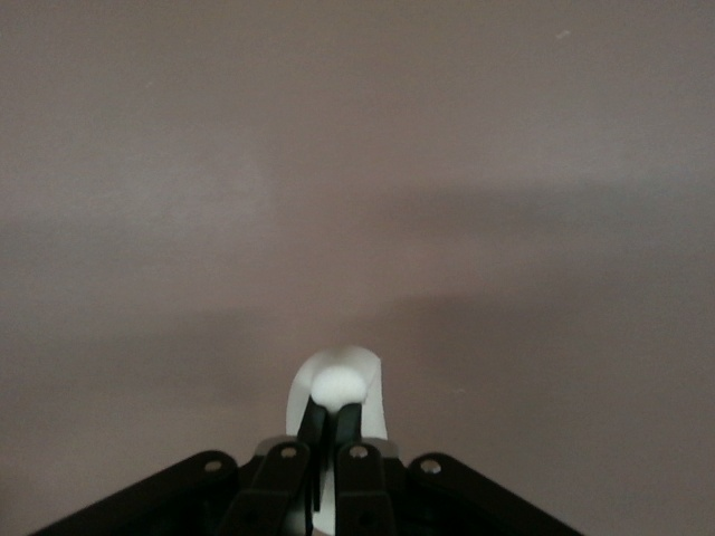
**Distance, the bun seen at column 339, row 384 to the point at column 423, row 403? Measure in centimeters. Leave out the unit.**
17

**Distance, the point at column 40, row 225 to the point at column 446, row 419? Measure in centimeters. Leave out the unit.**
30

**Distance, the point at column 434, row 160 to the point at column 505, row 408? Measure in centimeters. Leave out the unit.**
18

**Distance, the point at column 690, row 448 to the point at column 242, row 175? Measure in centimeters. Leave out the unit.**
37

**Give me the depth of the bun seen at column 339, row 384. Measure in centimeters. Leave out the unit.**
15

